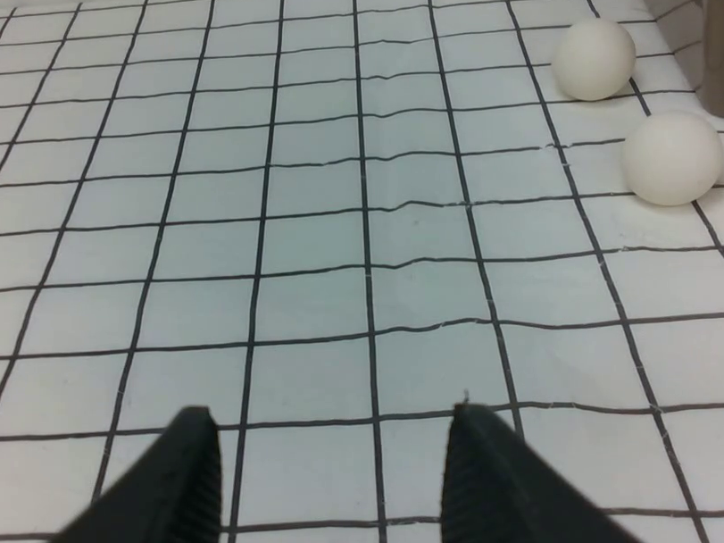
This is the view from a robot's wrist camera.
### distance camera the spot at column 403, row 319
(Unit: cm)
Around 31.4 centimeters

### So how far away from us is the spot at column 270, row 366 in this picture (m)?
Around 0.300 meters

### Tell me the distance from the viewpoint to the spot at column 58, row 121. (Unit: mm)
Around 429 millimeters

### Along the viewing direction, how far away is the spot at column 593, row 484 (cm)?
Around 26.0 centimeters

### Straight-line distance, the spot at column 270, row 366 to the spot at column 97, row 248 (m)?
Around 0.109 meters

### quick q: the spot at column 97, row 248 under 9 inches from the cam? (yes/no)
No

